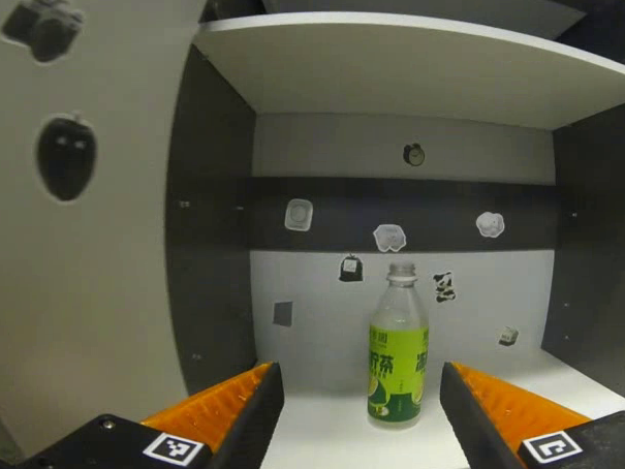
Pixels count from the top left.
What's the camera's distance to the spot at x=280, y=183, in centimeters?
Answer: The depth is 46.5 cm.
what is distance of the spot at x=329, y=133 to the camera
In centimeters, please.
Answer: I'd estimate 45.9 cm.
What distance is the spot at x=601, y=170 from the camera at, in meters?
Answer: About 0.306 m.
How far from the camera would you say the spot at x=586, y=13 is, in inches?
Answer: 9.2 in.
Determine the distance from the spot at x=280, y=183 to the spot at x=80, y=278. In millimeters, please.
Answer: Around 361 mm, point to point.
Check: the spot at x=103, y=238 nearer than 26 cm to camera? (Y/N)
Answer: Y
